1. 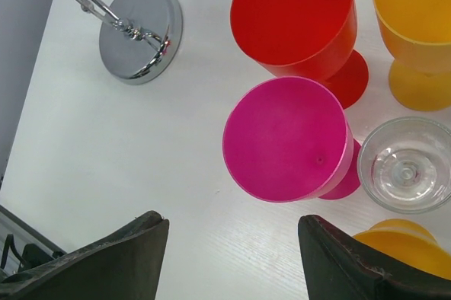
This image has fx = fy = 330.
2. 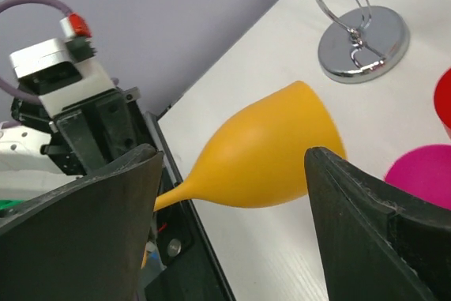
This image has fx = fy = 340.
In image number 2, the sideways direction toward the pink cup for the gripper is right.
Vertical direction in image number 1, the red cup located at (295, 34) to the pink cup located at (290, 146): down.
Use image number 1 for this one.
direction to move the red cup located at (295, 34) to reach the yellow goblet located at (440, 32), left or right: right
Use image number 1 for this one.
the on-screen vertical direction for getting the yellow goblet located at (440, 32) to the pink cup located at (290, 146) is down
